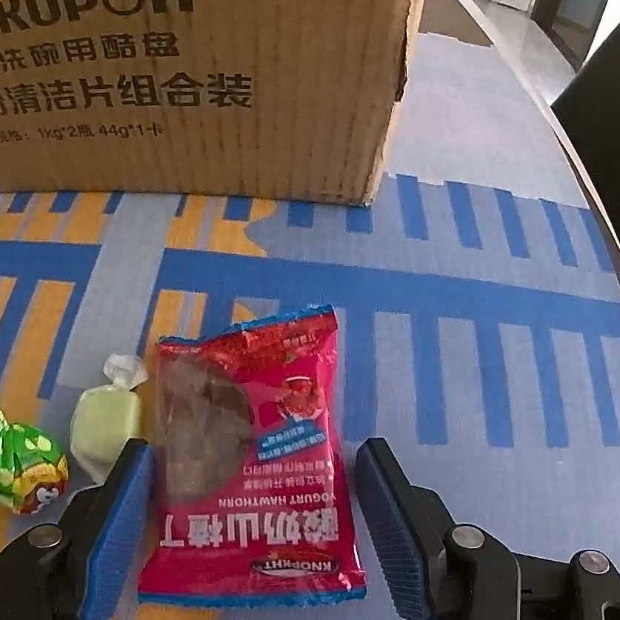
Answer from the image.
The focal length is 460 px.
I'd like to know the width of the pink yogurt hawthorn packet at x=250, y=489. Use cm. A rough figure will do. 5 centimeters
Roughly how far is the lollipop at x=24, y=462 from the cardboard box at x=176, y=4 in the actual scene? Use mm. 128 millimeters
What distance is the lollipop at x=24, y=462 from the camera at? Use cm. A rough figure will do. 10 centimeters
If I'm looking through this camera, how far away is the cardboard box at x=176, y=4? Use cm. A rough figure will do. 10 centimeters
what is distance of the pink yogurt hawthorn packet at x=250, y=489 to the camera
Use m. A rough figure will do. 0.11 meters
